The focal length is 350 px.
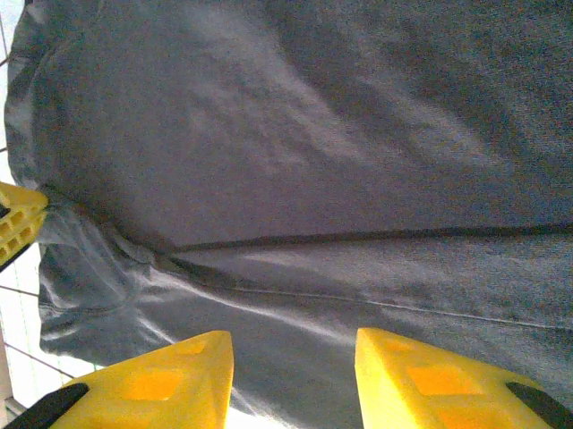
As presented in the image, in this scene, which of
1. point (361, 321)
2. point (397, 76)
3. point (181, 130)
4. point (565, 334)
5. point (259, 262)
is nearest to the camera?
point (565, 334)

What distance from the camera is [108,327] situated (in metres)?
0.367

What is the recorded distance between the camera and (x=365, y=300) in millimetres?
195

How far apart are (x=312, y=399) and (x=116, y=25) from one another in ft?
1.081

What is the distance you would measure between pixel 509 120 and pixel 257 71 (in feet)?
0.463

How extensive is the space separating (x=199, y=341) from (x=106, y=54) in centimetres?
31.8

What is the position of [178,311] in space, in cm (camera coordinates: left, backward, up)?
(9.0, -29.4, -7.8)

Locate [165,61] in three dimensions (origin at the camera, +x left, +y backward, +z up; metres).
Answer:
(0.091, -0.265, 0.119)

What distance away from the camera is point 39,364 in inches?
19.91

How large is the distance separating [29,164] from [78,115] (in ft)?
0.465

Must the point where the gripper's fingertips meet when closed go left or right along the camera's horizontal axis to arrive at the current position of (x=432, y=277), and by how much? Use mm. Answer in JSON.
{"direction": "right", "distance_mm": 70}

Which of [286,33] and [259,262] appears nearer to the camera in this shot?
[286,33]

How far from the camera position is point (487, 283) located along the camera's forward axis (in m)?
0.159

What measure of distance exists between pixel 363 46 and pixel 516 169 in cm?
9.4

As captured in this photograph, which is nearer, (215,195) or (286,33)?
(286,33)

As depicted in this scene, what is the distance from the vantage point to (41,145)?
408 mm

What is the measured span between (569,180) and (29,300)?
1.998 feet

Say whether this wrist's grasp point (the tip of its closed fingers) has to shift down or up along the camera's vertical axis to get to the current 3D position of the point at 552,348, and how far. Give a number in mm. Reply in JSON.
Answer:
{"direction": "down", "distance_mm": 20}

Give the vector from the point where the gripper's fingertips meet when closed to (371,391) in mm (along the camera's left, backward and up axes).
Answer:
(-17, 15, -4)

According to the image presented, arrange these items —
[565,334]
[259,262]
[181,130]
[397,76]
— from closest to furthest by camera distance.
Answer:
1. [565,334]
2. [397,76]
3. [259,262]
4. [181,130]

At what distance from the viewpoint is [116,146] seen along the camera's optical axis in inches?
12.49

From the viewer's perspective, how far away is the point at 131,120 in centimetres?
30.0

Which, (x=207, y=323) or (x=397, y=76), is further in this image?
(x=207, y=323)

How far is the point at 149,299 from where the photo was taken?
31.8 cm

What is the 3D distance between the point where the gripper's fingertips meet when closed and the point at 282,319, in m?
0.143

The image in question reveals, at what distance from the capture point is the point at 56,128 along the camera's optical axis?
38.1 cm

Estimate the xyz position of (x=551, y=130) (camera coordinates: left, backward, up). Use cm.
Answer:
(-10.6, -14.0, 3.5)
